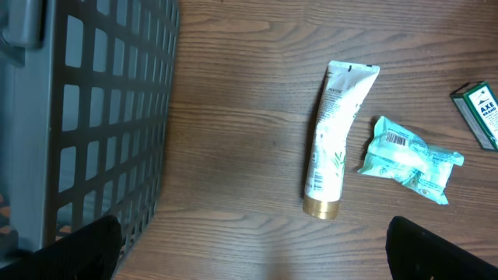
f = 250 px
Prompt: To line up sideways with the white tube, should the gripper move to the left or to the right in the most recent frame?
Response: right

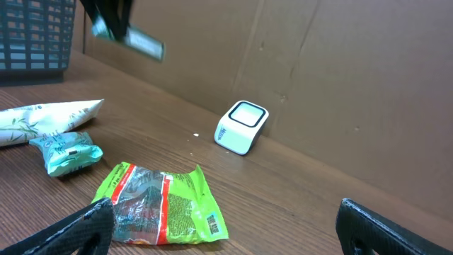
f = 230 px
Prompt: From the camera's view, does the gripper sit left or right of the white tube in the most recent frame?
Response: right

